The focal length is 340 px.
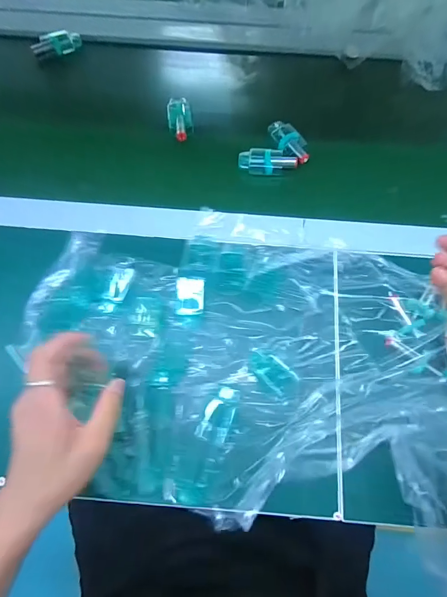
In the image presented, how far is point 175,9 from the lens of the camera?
0.60 m

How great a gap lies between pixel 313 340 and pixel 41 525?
297 millimetres

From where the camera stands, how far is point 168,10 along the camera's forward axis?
1.972 ft

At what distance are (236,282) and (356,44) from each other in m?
0.42

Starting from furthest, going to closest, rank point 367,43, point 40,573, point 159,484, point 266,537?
point 40,573 > point 367,43 > point 266,537 > point 159,484

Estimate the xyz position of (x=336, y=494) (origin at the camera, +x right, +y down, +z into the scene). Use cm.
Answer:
(11.6, 20.1, 35.4)

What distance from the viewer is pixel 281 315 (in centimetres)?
39.3

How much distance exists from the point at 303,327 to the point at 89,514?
37.9cm

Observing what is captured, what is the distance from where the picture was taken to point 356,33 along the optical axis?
1.681 ft

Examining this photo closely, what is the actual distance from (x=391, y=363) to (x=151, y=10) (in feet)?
2.28

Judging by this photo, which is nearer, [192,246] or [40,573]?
[192,246]

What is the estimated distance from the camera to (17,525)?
26.3 cm

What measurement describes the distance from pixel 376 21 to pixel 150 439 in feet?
2.07

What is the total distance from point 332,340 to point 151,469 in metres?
0.23

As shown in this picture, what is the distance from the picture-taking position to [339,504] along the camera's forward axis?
350 millimetres

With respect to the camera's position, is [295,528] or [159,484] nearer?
[159,484]

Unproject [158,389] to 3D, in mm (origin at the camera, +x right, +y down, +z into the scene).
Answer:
(-68, 96, 363)

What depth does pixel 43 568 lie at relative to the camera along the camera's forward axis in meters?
0.69

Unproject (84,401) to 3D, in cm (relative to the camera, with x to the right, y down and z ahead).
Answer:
(-12.7, 9.4, 31.5)

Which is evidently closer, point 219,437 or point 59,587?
point 219,437

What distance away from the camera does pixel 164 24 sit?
617mm

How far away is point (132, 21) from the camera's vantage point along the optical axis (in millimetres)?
628

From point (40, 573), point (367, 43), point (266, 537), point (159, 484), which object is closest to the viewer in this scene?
point (159, 484)
